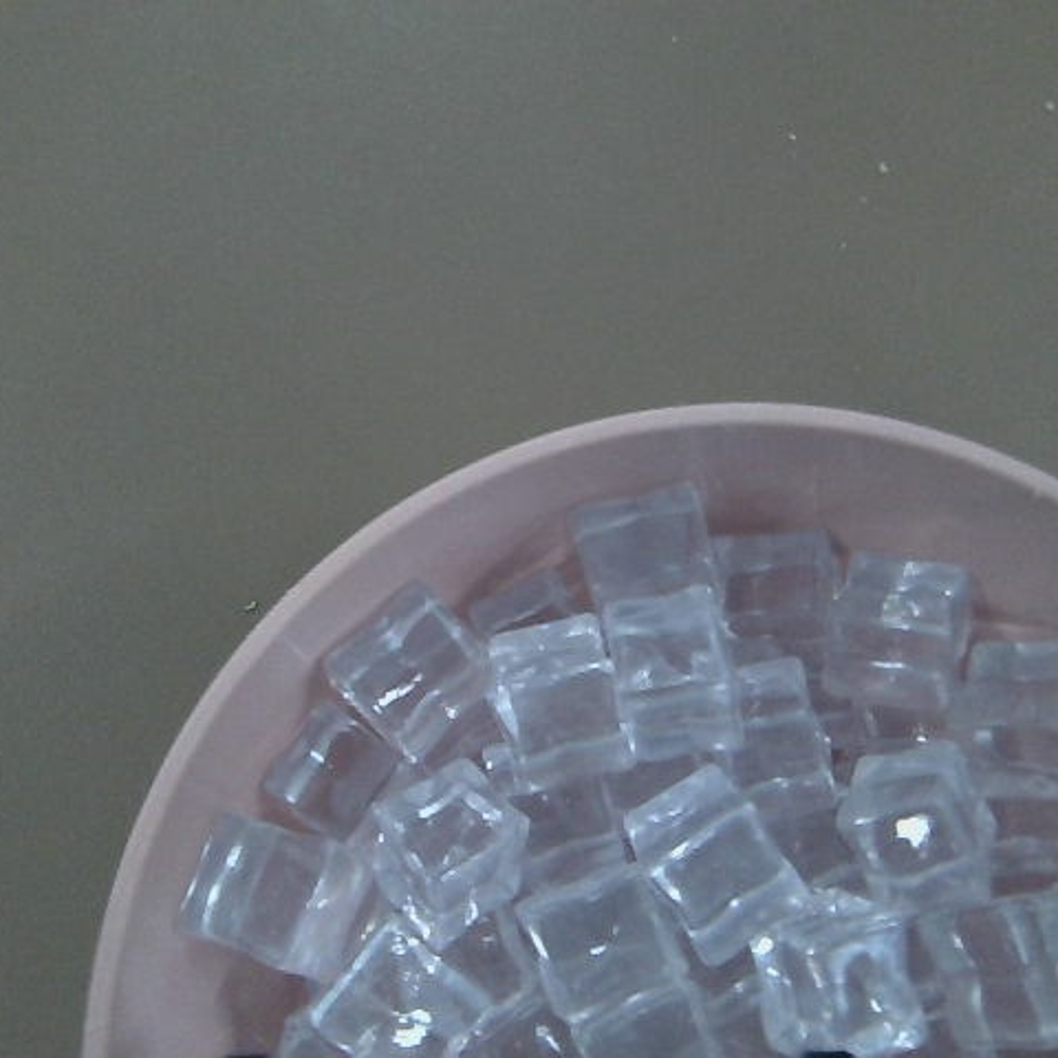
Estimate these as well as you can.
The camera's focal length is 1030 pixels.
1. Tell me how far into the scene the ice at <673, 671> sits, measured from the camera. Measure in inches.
From where the picture was taken, the ice at <673, 671> is about 7.3in away.
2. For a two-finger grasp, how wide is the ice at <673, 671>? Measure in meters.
Width-wise, the ice at <673, 671> comes in at 0.021m.
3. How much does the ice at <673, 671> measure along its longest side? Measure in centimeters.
Judging from the image, the ice at <673, 671> is about 2.9cm long.
